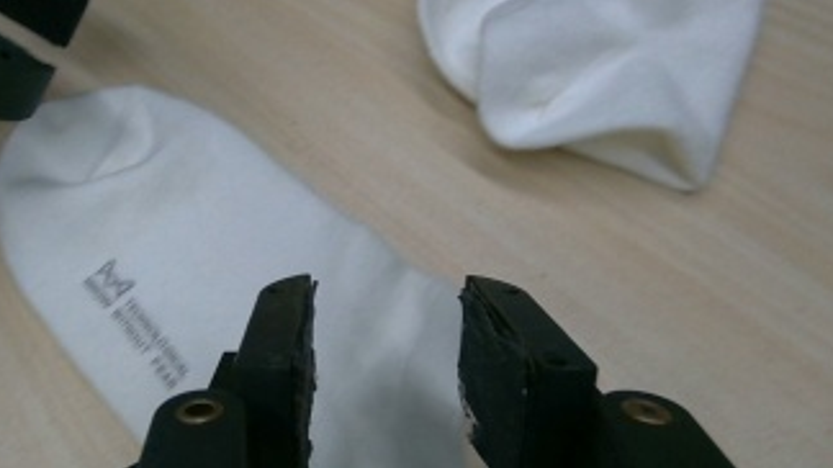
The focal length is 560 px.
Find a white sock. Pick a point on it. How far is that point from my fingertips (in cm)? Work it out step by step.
Where the fingertips would meet: pixel (382, 317), depth ≈ 11.2 cm
White sock: pixel (595, 60), depth ≈ 16.3 cm
Forward = object depth - fingertip depth = 16.3 - 11.2 = 5.1 cm
Right of the fingertips ≈ 6.7 cm
Down from the fingertips ≈ -7.3 cm
Straight-line distance = √(forward² + right² + down²) = √(5.1² + 6.7² + (-7.3)²) = 11.1 cm
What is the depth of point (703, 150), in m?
0.15
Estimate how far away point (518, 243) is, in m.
0.16
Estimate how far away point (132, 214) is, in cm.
16.7
